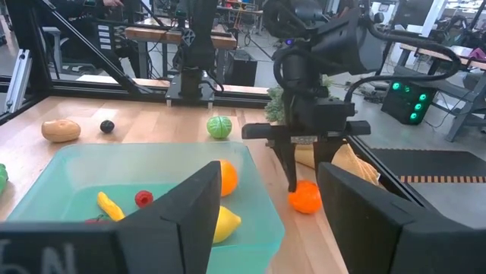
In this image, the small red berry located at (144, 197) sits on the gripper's left.
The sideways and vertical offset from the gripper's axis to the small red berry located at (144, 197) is 14.2 cm to the left and 13.8 cm down.
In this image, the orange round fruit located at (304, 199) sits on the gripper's right.
